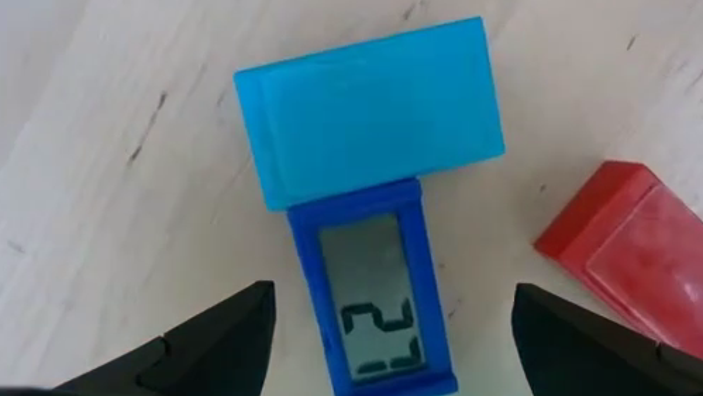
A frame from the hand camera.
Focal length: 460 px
Operator: Turning the photo upside down by flipping it top to bottom, on which side would the red block @ 657,258 appear, right or left?
Options: left | right
Robot: right
Operator: Sweeping a vertical line from the image's left edge toward its right, would it reach the light blue block @ 371,109 before the red block @ 657,258?
Options: yes | no
Robot: yes
